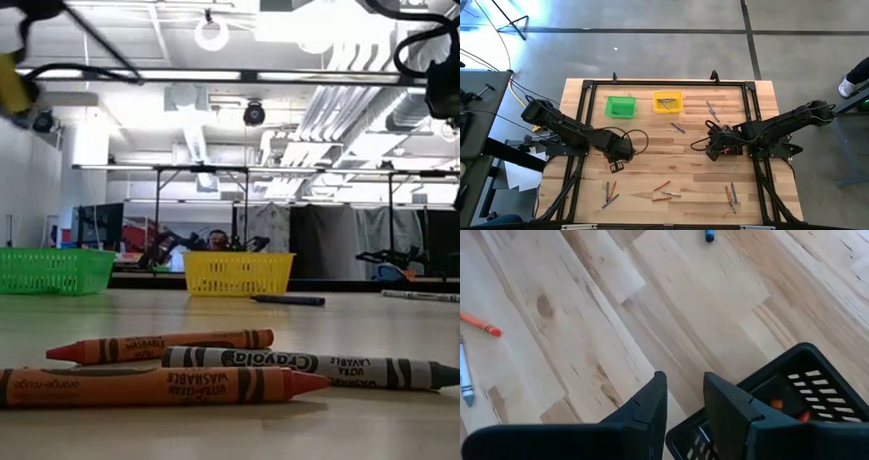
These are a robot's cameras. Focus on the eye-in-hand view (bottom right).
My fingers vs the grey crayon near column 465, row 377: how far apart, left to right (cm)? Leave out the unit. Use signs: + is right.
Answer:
-24.8
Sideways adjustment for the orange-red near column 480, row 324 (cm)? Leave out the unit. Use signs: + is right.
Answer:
-23.5
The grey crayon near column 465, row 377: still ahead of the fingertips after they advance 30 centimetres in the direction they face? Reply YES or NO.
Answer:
NO.
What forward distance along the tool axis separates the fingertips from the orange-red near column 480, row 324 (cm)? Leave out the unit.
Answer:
14.1
